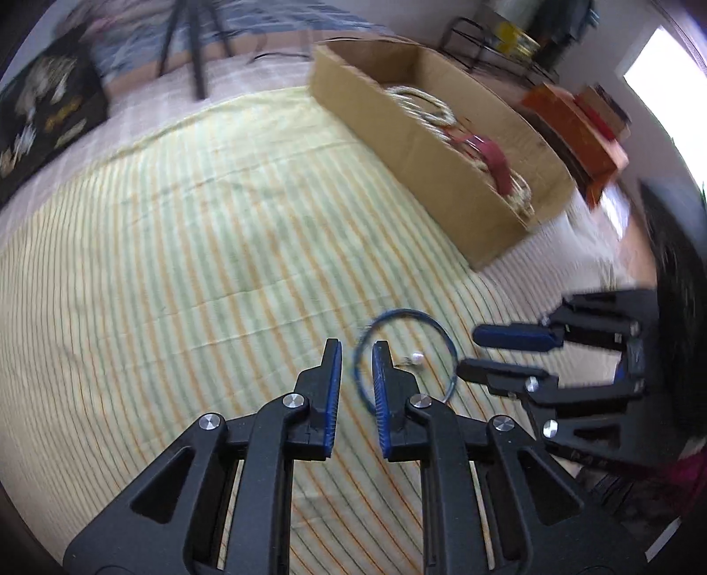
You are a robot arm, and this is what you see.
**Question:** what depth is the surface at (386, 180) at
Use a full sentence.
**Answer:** The depth of the surface at (386, 180) is 8.2 inches.

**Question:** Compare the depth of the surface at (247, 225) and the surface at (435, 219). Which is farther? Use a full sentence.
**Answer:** Of the pair the surface at (247, 225) and the surface at (435, 219), the one farther out is the surface at (435, 219).

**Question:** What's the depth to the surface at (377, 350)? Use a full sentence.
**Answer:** From the lens, the surface at (377, 350) is about 4.4 inches away.

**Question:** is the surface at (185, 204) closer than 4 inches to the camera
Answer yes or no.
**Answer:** No

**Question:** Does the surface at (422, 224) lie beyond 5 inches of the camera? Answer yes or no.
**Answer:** Yes

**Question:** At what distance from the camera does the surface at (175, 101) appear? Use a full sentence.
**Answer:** The camera's distance to the surface at (175, 101) comes out to 8.3 inches.

